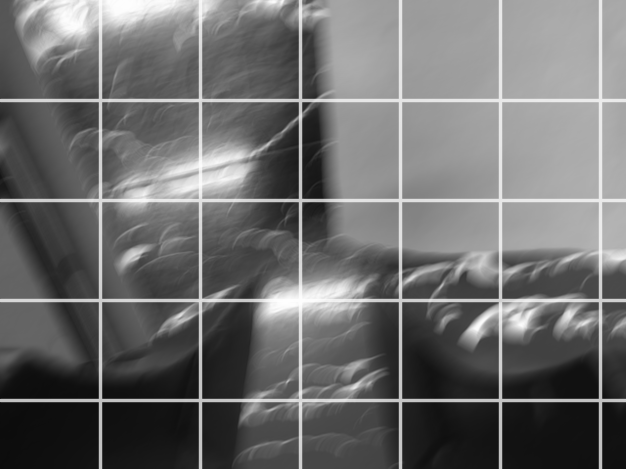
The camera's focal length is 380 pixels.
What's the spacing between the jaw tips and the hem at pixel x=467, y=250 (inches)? About 2.9 in
